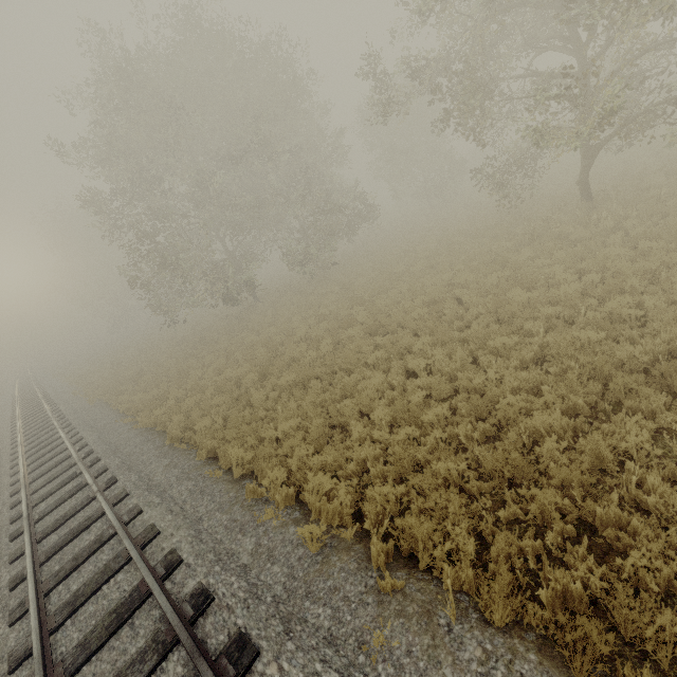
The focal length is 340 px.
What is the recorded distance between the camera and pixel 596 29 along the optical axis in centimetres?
1177

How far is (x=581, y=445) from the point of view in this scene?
4.98 m

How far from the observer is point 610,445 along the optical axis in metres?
4.99

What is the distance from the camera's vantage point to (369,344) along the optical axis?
11438 millimetres

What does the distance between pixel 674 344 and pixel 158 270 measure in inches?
868

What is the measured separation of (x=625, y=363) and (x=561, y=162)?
94.3 ft

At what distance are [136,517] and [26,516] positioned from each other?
4.32 metres

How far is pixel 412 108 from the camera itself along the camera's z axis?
95.5 ft

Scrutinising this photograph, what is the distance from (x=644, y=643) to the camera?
312 cm

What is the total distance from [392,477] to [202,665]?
11.8 ft

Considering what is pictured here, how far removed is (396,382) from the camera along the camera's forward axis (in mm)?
8805

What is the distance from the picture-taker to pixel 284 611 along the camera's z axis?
14.5 feet

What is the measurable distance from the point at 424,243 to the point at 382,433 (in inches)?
653

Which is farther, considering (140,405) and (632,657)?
(140,405)

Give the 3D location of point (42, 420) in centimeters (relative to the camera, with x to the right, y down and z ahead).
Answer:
(-1685, 467, 1930)

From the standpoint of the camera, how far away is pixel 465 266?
1370cm

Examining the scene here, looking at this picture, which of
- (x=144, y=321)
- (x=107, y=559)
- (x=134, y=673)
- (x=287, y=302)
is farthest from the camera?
(x=144, y=321)

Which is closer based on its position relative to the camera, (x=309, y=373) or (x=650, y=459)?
(x=650, y=459)

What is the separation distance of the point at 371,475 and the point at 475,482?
1.84 meters

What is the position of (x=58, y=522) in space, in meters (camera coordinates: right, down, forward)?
(-7.02, 4.60, 8.49)

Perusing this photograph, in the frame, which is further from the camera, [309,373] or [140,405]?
[140,405]

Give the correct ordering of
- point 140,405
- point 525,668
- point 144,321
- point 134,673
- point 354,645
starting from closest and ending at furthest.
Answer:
point 525,668 < point 354,645 < point 134,673 < point 140,405 < point 144,321
